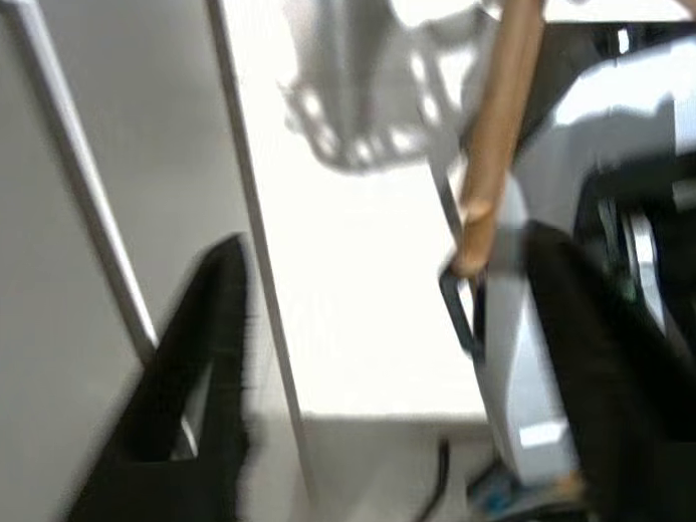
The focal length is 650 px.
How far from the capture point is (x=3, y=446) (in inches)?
13.22

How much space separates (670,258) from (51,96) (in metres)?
0.638

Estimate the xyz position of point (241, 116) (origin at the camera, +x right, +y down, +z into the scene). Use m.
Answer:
(-0.150, -0.199, 0.903)

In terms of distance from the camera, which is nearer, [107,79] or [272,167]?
[107,79]

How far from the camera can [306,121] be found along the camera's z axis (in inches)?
35.73

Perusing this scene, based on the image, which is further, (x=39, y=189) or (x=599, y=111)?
(x=599, y=111)

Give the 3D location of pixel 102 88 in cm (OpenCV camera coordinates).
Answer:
(-17.3, -12.1, 45.6)

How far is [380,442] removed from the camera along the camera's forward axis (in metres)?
1.421

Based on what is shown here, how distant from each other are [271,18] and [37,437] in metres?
0.597

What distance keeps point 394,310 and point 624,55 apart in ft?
2.163

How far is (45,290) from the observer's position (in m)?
0.377

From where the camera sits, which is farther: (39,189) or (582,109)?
(582,109)

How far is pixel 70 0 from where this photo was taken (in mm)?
423

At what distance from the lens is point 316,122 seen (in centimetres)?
90.9

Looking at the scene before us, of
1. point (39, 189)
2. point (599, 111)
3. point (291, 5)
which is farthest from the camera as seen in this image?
point (291, 5)

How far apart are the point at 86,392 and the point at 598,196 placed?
484 millimetres

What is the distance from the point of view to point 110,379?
454 mm

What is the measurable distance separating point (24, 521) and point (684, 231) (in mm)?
666

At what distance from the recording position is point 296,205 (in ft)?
3.270

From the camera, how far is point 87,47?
440mm

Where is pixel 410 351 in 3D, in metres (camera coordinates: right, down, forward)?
(0.113, 0.171, 1.213)

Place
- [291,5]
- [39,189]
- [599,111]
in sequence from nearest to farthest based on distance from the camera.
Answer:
[39,189] → [599,111] → [291,5]

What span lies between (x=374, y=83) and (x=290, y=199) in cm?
22.6
